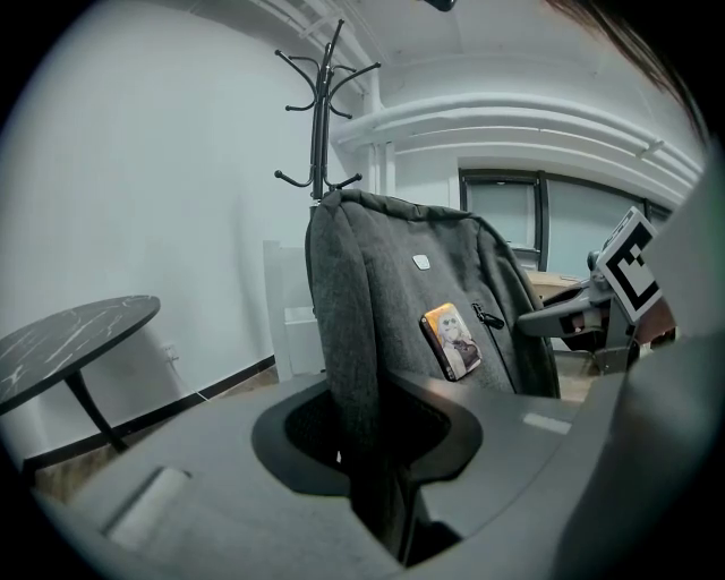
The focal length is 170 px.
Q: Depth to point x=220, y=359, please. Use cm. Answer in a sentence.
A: The depth of point x=220, y=359 is 83.6cm.
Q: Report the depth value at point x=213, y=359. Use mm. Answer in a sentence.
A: The depth of point x=213, y=359 is 798mm.
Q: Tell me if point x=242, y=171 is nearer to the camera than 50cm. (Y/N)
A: N
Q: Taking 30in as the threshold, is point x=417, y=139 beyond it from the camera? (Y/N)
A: Y
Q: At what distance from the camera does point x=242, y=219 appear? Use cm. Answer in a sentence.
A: From where the picture was taken, point x=242, y=219 is about 89.1cm away.
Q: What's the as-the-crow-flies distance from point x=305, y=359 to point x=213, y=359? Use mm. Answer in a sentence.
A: The 3D distance between point x=305, y=359 and point x=213, y=359 comes to 1002mm.
